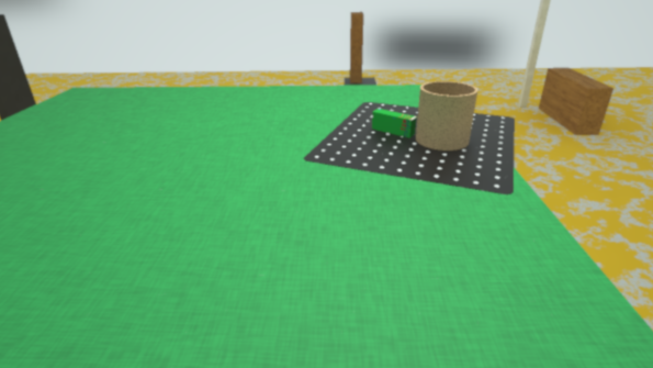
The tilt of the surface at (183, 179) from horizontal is 0 deg.
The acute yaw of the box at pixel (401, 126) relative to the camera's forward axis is 51 deg.
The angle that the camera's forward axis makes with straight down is 61 deg.
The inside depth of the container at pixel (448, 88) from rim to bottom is 88 millimeters.
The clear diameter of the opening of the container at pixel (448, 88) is 85 millimeters.
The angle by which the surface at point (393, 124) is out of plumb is 0 deg.
